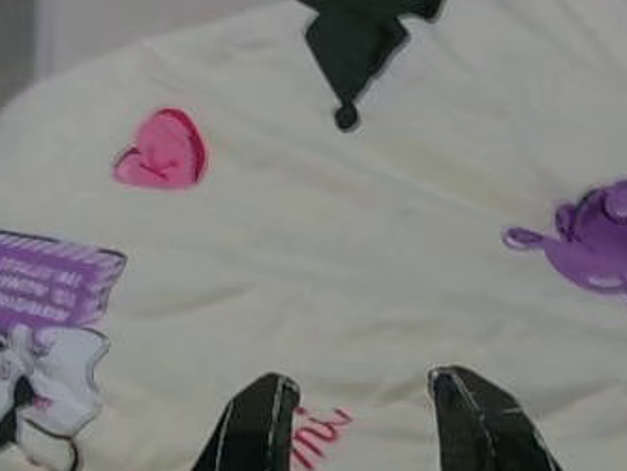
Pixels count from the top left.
### Compare the point at (x=575, y=318) with the point at (x=235, y=453): which one is closer to the camera?
point at (x=235, y=453)

### Compare the point at (x=556, y=314) with the point at (x=582, y=158): which one is closer to the camera?
point at (x=556, y=314)

### How far does the point at (x=23, y=408) lie from the point of view of this shot in m? Leave out the unit.
0.424

### the depth at the point at (x=616, y=366) in m? Leave out the unit.
0.382

### Could you estimate how far the point at (x=55, y=419) is from the camera in m? Leave out the unit.
0.411

### What is the Euclidean distance between the point at (x=616, y=366) and the point at (x=575, y=318) in m? Leave out the unit.
0.036

### Straight-line distance, the point at (x=23, y=408) to the point at (x=235, y=453) in m? Leave out the unit.
0.379

### Straight-line distance, the point at (x=582, y=158) to the point at (x=55, y=419) in m? Leave out the unit.
0.346

